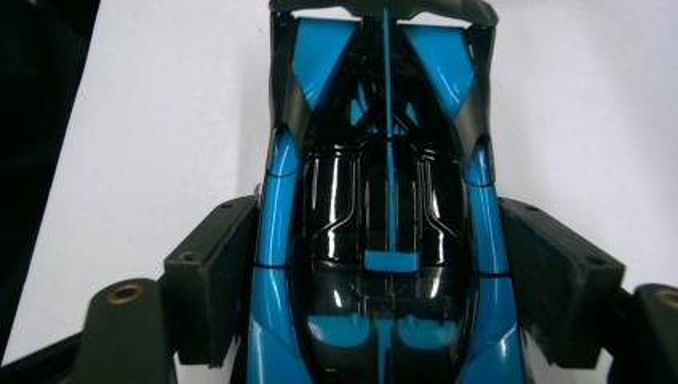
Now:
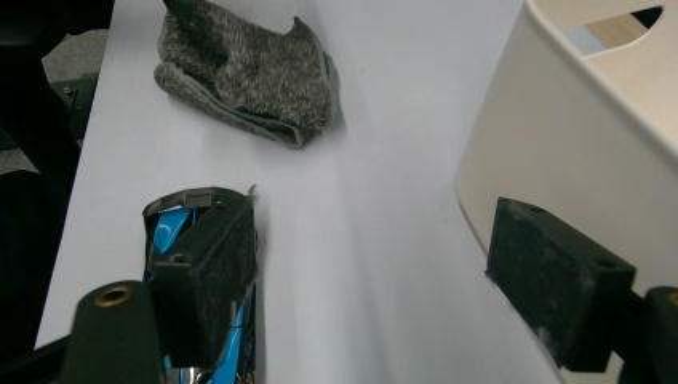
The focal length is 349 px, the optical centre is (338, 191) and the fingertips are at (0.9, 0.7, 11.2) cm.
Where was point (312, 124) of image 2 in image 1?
out of view
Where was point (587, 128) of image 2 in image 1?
out of view
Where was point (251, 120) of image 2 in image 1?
out of view
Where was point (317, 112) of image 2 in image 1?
out of view
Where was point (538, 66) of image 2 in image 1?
out of view
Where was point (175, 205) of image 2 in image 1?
[331, 5]
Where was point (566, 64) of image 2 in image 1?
out of view
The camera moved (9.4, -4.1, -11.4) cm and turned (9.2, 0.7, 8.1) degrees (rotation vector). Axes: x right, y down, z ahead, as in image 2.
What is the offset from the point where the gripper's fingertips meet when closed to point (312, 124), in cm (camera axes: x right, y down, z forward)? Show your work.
Same point in image 1: out of view, so can't triangulate
Estimated depth ~ 27.0 cm
Right of the camera = (x - centre x) * depth / focal length = (312 - 338) * 27.0 / 349 = -2.0 cm
Down from the camera = (y - centre y) * depth / focal length = (124 - 191) * 27.0 / 349 = -5.2 cm
From the fingertips = (right, down, depth) - fingertips = (-2.0, -5.2, 27.0) - (0.9, 0.7, 11.2) = (-2.9, -5.9, 15.8) cm
Is that point where the fingertips would close? no
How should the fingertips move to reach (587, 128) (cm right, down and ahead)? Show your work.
Same point in image 1: out of view, so can't triangulate
Estimated depth ~ 13.0 cm
Right of the camera = (x - centre x) * depth / focal length = (587 - 338) * 13.0 / 349 = 9.3 cm
Down from the camera = (y - centre y) * depth / focal length = (128 - 191) * 13.0 / 349 = -2.3 cm
From the fingertips = (right, down, depth) - fingertips = (9.3, -2.3, 13.0) - (0.9, 0.7, 11.2) = (8.4, -3.0, 1.8) cm
Is that point where the fingertips would close? no
